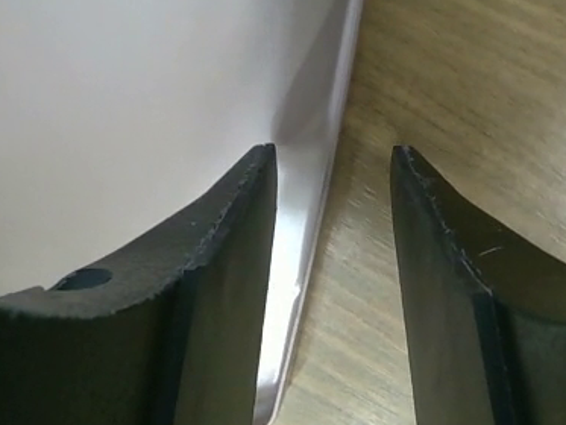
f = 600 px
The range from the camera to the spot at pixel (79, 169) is 164 mm.
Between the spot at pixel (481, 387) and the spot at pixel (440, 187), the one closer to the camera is the spot at pixel (481, 387).
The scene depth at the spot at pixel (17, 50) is 160 mm.
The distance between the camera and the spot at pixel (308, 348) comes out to 159 mm.
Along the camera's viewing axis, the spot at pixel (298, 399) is 164 mm out.
